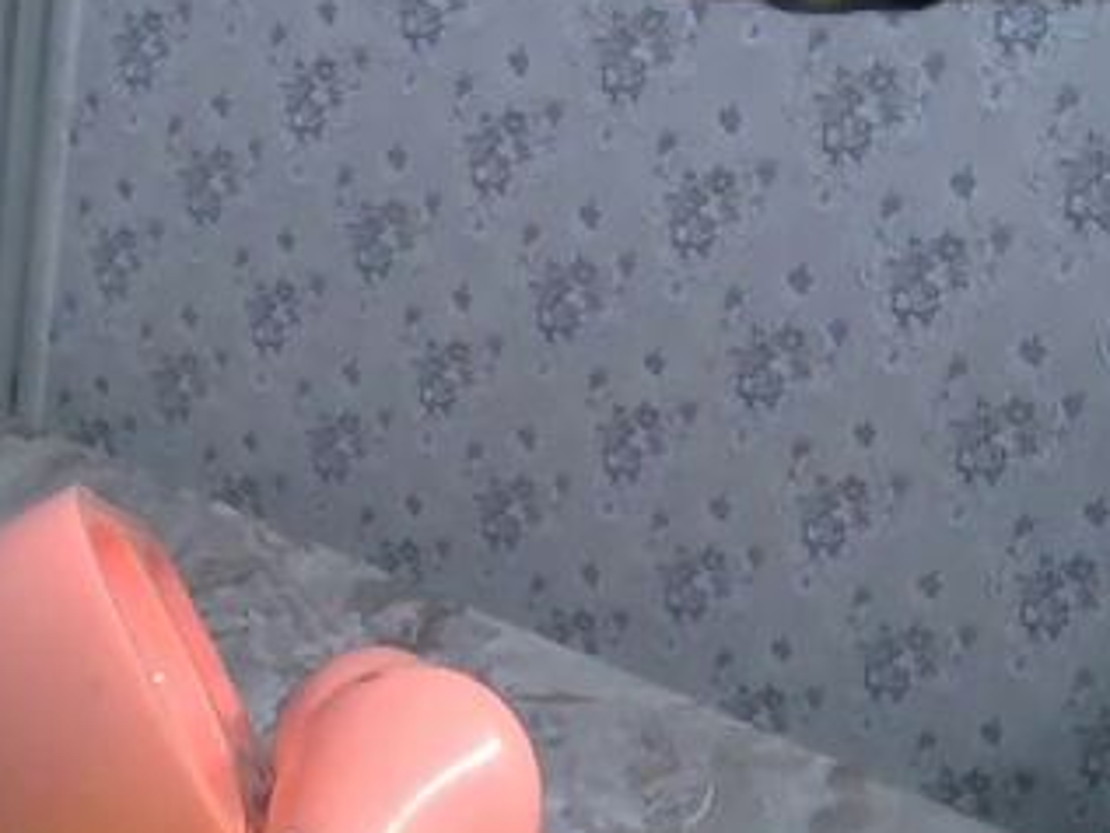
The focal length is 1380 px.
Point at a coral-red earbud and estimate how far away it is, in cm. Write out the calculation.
Location: (404, 806)
Endpoints: (271, 791), (540, 791)
Size in the image = 540 - 271 = 269 px
Physical size ≈ 1.4 cm
Depth = focal length × physical size / size in the image = 1380 × 1.4 / 269 = 7.2 cm
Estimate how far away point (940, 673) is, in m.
0.709
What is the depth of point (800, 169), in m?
0.647
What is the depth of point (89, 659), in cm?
6.8
